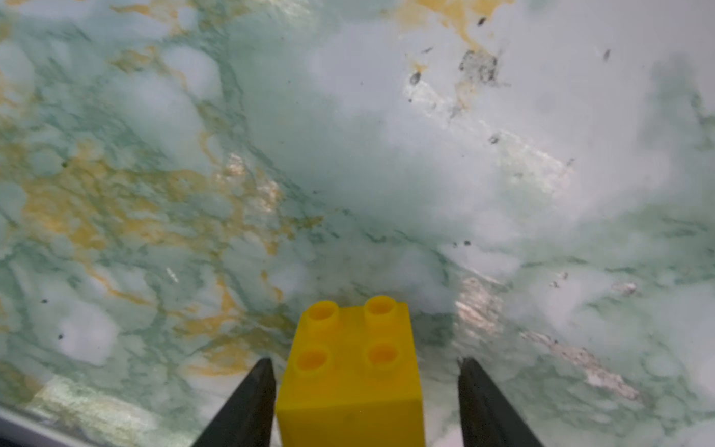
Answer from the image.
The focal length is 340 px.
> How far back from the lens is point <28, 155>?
The distance between the lens and point <28, 155> is 3.7 in.
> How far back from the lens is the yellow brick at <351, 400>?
The distance between the lens and the yellow brick at <351, 400> is 3.0 in.
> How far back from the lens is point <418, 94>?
The distance between the lens and point <418, 94> is 3.3 in.
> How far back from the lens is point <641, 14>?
The distance between the lens and point <641, 14> is 3.0 in.
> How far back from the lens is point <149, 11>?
The distance between the lens and point <149, 11> is 3.1 in.
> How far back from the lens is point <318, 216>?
The distance between the lens and point <318, 216> is 3.8 in.
